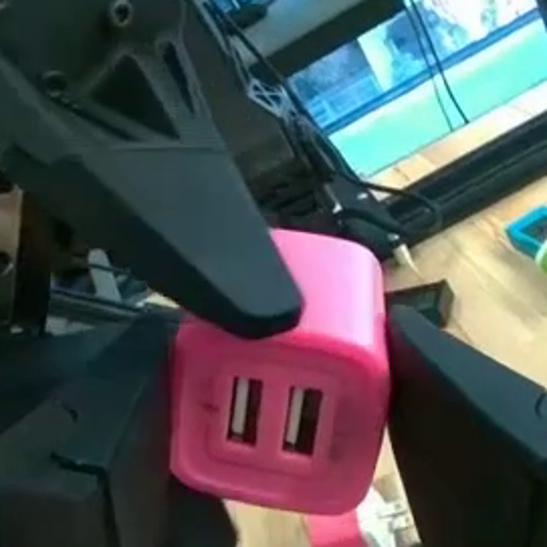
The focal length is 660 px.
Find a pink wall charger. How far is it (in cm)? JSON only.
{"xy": [277, 396], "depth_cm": 8.6}
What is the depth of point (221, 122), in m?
0.501
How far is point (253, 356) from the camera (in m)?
0.086
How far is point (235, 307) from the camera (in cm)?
7.7
